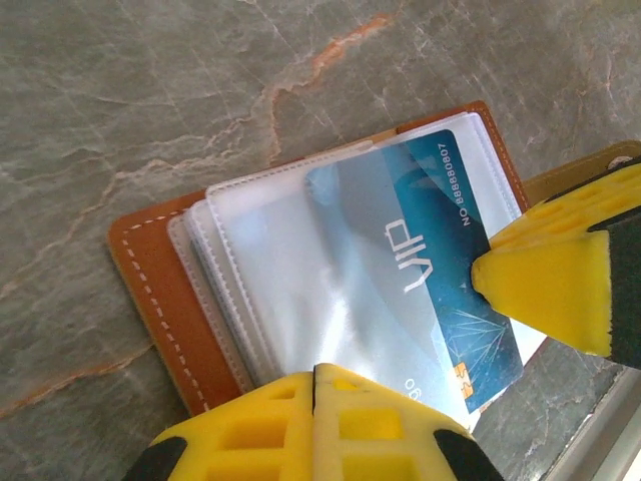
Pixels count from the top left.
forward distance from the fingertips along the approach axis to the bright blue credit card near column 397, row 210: 4 cm
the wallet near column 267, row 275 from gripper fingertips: 3 cm
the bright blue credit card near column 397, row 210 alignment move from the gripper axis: 2 cm to the right / 3 cm up
